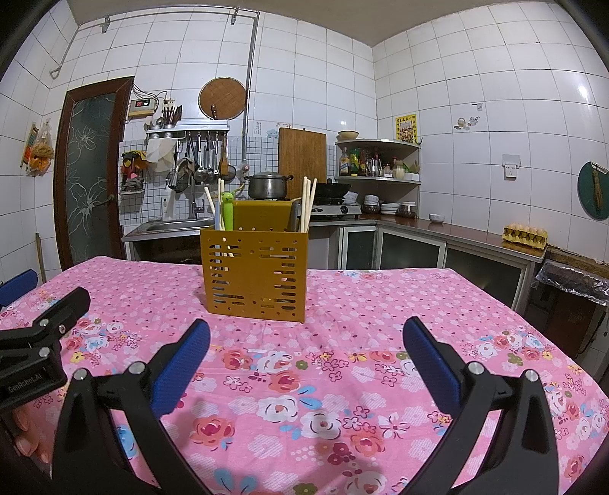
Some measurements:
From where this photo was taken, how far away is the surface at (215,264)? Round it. 32 cm
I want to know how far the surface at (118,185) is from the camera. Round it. 120 cm
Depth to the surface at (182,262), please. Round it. 110 cm
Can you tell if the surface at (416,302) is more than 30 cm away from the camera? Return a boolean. true
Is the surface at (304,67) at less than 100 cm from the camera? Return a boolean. false
